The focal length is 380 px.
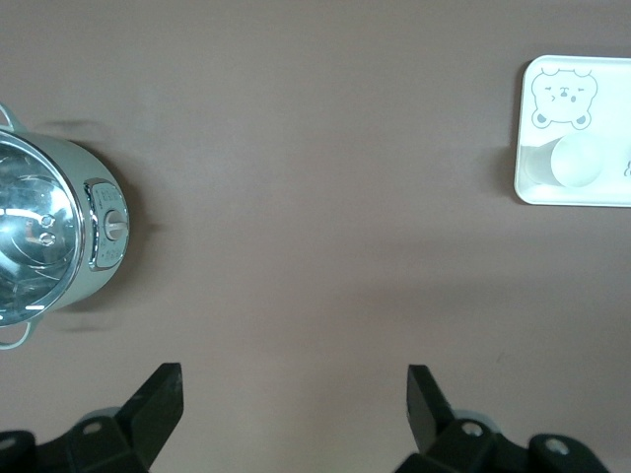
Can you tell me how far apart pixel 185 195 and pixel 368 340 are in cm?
36.7

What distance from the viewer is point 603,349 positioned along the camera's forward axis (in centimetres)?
63.2

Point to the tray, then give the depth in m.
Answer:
(611, 98), 0.582 m

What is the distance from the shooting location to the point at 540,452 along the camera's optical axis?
0.093m

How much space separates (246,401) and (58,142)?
47.0cm

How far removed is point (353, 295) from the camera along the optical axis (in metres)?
0.609

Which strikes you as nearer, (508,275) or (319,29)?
(319,29)

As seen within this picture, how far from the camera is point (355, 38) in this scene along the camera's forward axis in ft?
1.854

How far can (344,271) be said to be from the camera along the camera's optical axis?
0.604 metres

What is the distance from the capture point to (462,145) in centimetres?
58.7

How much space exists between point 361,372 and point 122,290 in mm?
404

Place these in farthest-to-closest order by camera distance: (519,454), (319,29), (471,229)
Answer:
(471,229) > (319,29) > (519,454)

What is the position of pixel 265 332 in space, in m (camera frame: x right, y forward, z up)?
(-0.085, 0.612, -0.147)

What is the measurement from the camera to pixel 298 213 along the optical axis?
59.2cm

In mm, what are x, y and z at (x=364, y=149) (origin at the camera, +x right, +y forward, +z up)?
(70, 584, 140)

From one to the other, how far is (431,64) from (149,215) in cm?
48.7

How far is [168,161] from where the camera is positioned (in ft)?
1.895

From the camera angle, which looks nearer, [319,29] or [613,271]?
[319,29]
